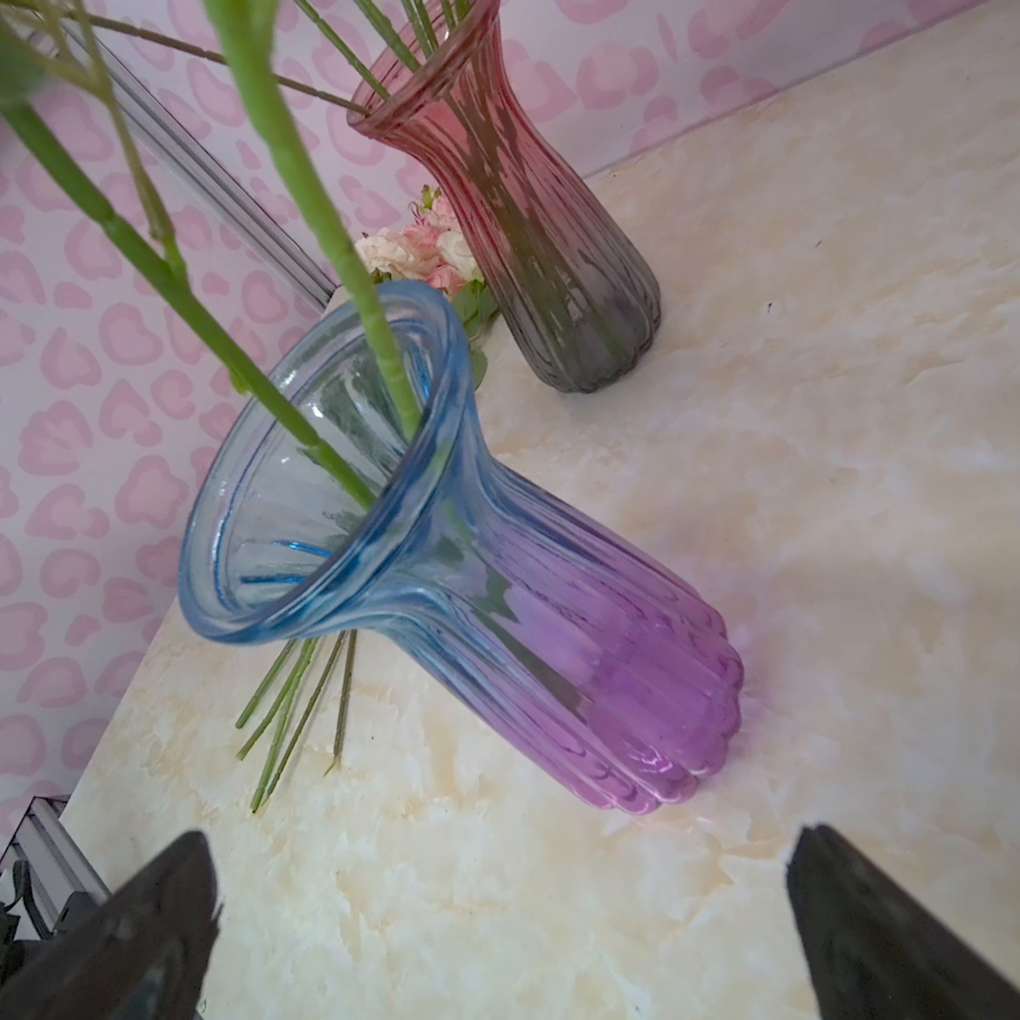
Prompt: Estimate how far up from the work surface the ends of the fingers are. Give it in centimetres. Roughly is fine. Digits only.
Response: 19

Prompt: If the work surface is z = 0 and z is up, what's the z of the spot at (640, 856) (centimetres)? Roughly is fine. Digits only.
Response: 0

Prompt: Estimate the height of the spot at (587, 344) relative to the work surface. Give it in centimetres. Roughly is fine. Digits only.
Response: 4

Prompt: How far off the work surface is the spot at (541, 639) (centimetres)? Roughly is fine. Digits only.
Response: 13

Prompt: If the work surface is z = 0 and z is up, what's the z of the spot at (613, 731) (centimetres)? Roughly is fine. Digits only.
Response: 8

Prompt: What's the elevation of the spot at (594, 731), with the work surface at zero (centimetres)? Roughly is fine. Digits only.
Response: 9

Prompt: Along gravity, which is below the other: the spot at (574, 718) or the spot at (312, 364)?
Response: spot at (574, 718)

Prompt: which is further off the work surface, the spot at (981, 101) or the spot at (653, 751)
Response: spot at (653, 751)

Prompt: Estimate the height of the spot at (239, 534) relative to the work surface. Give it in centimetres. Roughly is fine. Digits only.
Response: 21

